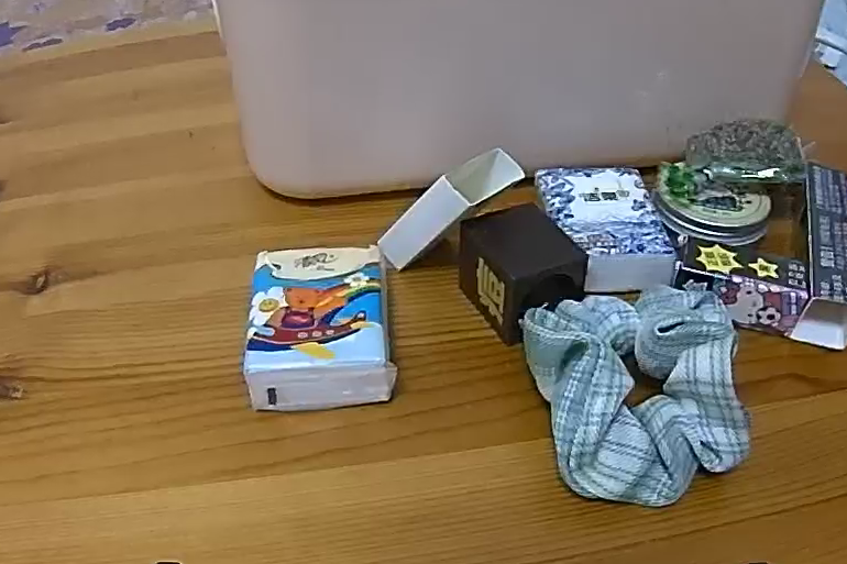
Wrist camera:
To put the green bag at (744, 151) dead centre, is aiming the camera a bit more to the left the correct fix? -> no
Would pulling the blue-white packet at (606, 224) to the left bring it closer to the centre of the photo? -> yes
If this photo were flipped top-to-bottom, on which side would the blue-white packet at (606, 224) appear, right or left? -> right
